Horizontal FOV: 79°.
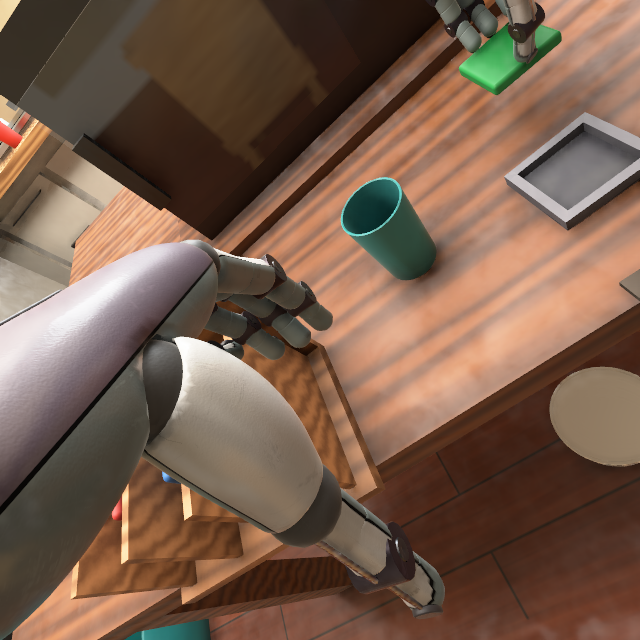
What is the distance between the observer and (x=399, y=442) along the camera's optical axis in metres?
0.33

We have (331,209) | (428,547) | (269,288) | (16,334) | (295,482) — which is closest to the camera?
(16,334)

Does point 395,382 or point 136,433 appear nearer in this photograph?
point 136,433

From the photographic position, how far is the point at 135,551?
287 mm

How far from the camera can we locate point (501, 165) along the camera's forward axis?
15.10 inches

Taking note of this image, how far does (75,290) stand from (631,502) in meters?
1.04

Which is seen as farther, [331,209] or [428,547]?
[428,547]

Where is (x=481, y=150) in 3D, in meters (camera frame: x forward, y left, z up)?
(0.406, -0.168, 0.177)

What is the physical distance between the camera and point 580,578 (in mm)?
783

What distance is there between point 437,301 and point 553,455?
751 millimetres

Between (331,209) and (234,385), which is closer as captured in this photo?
(234,385)

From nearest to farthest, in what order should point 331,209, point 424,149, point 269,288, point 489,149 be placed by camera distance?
1. point 269,288
2. point 489,149
3. point 424,149
4. point 331,209

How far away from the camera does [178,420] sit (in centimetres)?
7.8

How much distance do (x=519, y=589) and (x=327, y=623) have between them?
1.674 feet

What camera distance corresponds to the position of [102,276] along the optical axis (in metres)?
0.09

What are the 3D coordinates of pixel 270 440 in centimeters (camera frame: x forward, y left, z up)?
(8.8, 1.1, -2.7)

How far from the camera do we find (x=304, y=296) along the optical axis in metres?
0.20

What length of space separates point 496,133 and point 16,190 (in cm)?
221.7

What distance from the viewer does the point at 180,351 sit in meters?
0.08

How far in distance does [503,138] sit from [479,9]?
0.375 ft

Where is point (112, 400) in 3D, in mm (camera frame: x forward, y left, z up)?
(66, 35, -14)

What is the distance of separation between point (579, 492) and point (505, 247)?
765 mm

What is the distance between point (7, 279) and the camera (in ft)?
5.28
